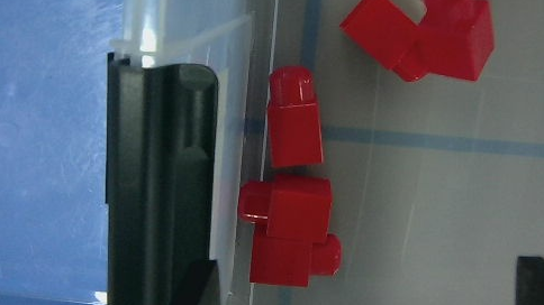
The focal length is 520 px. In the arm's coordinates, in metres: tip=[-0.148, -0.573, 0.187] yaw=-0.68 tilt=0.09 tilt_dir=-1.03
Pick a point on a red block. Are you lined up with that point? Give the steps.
Red block: pixel (292, 111)
Where the gripper would land: (324, 144)
Gap right in the picture: about -0.018 m
Gap up in the picture: about 0.021 m
Picture right, in the arm's axes = (cos(yaw), sin(yaw)) = (cos(-0.68), sin(-0.68)) = (0.778, -0.629)
Picture up, in the arm's axes = (-sin(yaw), cos(yaw)) = (0.629, 0.778)
Move = gap right * picture right + gap up * picture up = -0.018 * (0.778, -0.629) + 0.021 * (0.629, 0.778) = (-0.001, 0.028) m
Goal = tip + move = (-0.148, -0.573) + (-0.001, 0.028) = (-0.149, -0.545) m
Distance to move = sqrt((-0.001)^2 + 0.028^2) = 0.028 m
Lined up (within 0.02 m)? 0.028 >= 0.02, so no
